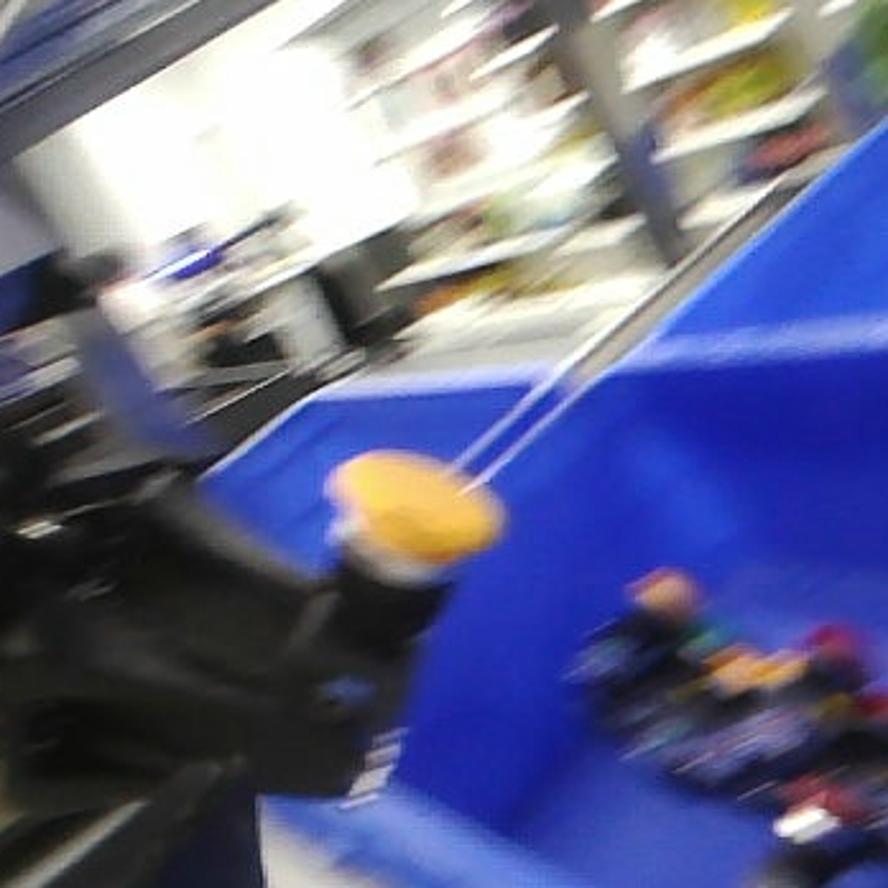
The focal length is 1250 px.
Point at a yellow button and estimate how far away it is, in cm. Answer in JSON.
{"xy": [409, 503], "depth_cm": 27.2}
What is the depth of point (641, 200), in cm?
144.4
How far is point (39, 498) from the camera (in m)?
0.287
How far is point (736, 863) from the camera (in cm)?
58.4
